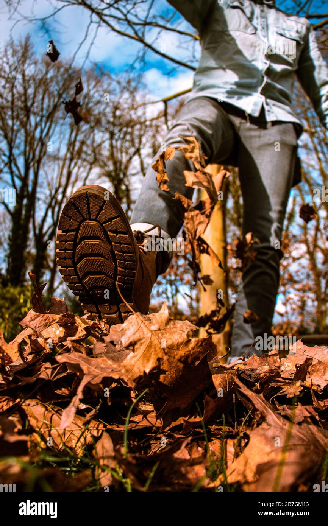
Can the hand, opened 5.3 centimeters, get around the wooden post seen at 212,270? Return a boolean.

False

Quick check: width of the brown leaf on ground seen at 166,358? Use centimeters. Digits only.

16.3

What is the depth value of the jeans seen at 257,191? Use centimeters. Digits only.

158.6

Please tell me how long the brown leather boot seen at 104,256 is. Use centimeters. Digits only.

28.5

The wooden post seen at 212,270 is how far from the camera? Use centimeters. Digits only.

259.5

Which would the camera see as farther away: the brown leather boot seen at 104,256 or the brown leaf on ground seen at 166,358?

brown leather boot

